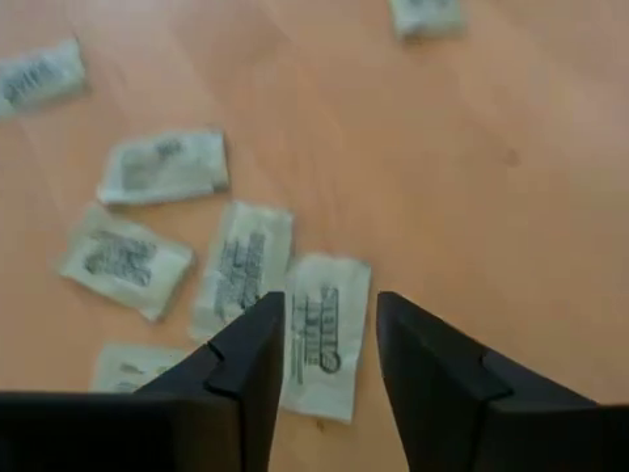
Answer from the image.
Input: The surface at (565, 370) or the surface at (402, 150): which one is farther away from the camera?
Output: The surface at (402, 150)
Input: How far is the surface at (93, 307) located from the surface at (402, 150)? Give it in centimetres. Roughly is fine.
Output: 15 cm
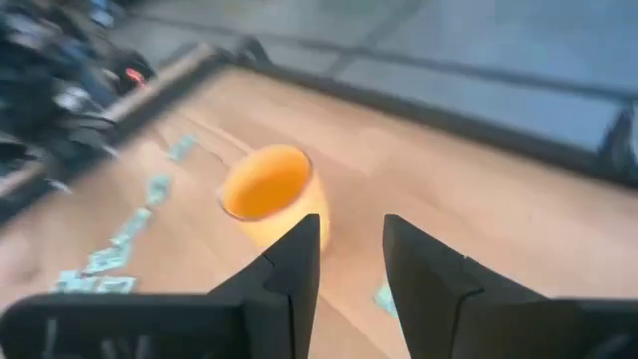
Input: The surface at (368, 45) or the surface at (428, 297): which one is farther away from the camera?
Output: The surface at (368, 45)
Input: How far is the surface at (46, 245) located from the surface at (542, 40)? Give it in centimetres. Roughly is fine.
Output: 238 cm
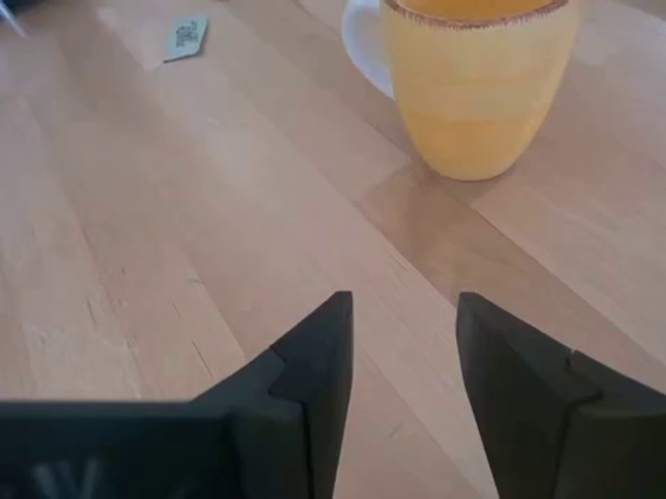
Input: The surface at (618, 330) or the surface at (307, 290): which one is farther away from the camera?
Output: The surface at (307, 290)
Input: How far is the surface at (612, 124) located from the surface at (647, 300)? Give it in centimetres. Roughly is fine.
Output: 12 cm
